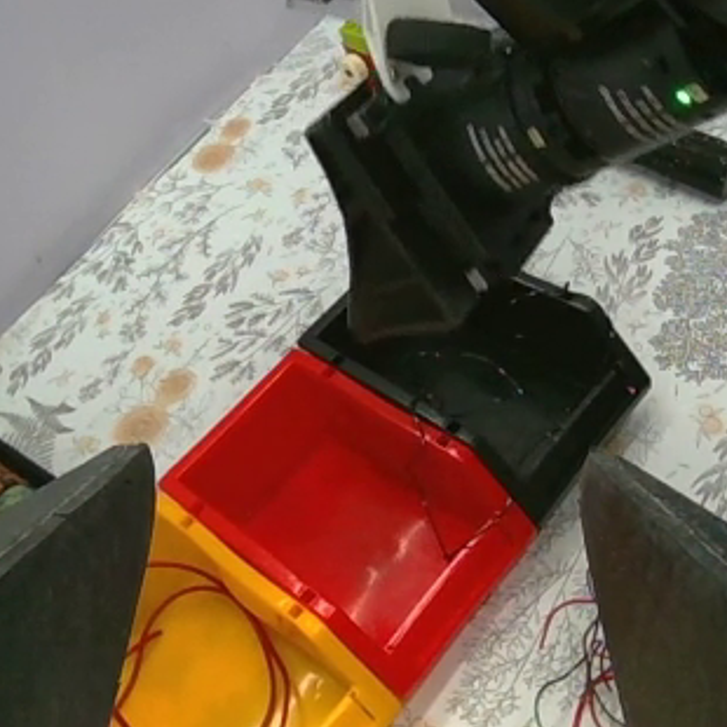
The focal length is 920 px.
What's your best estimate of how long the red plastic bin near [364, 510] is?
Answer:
approx. 0.181 m
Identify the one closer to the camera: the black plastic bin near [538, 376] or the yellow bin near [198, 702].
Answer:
the yellow bin
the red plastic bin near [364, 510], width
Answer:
approx. 0.119 m
